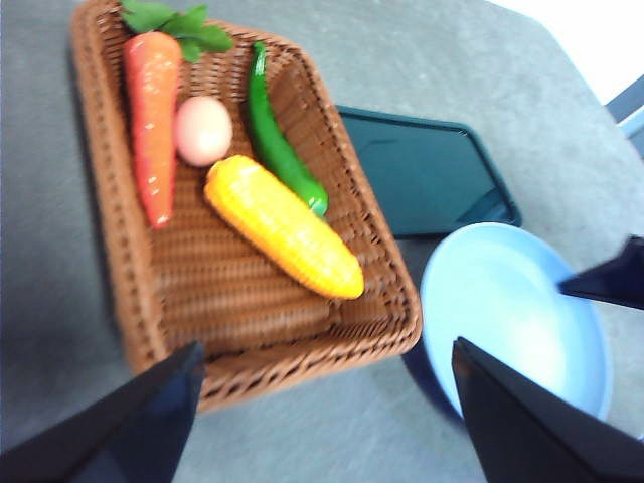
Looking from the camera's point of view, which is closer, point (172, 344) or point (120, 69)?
point (172, 344)

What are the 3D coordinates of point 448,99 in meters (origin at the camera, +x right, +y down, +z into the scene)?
(0.168, -0.203, 0.649)

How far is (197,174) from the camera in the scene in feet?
1.160

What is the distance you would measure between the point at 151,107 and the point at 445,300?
30.1cm

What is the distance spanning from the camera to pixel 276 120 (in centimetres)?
42.6

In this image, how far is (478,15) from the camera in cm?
87.9

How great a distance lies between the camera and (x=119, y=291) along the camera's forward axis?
235 millimetres

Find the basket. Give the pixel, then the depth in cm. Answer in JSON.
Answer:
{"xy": [141, 332], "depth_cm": 22.9}

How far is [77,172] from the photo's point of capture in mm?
320

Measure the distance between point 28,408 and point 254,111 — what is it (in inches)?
10.31

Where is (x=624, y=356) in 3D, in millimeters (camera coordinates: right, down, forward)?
(351, 137, 547)

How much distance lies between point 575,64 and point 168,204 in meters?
1.044

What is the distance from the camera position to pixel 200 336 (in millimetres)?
296

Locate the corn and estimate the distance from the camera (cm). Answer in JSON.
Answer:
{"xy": [284, 226], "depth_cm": 31.6}

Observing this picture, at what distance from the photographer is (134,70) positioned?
0.316m

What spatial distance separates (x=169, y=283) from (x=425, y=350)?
0.217m

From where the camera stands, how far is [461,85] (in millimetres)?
692

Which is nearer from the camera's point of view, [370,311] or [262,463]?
[262,463]

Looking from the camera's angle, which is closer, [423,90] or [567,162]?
[423,90]
